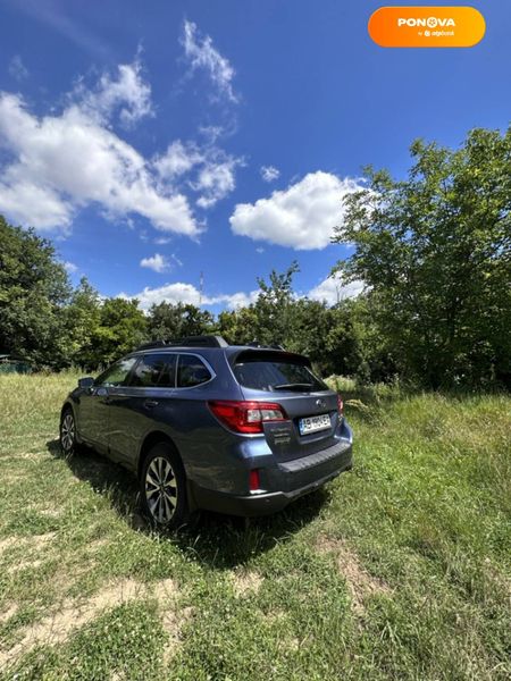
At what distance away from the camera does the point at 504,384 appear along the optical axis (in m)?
8.82

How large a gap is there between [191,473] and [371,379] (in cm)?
2324

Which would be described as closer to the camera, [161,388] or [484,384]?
[161,388]

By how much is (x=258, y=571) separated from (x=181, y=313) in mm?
43265

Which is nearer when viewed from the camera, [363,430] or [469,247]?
[363,430]

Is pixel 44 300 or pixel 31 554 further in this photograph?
pixel 44 300

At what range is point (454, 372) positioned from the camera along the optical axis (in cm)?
916

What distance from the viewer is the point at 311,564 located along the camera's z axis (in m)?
2.46

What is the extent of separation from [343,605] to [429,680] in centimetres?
57

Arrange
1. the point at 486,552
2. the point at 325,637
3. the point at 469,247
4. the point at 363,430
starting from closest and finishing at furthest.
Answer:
the point at 325,637 < the point at 486,552 < the point at 363,430 < the point at 469,247

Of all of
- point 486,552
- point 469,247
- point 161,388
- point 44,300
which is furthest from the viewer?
point 44,300

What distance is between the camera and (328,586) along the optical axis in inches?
89.0

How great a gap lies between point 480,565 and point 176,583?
2.15 m

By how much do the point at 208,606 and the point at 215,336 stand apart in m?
2.12

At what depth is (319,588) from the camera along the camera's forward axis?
225cm

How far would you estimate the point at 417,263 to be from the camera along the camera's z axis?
8.82 meters

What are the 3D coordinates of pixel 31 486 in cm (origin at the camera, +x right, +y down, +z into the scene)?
(-266, 173, 390)

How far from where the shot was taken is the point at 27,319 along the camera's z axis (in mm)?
23156

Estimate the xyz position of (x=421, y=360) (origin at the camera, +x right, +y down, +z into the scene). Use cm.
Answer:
(482, 58, 952)

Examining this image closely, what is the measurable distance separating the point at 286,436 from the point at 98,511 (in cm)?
215

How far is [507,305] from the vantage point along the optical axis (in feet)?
27.0

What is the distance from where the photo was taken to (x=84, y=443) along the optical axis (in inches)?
187

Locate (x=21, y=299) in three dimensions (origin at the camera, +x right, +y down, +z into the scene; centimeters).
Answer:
(-1675, -296, 2345)
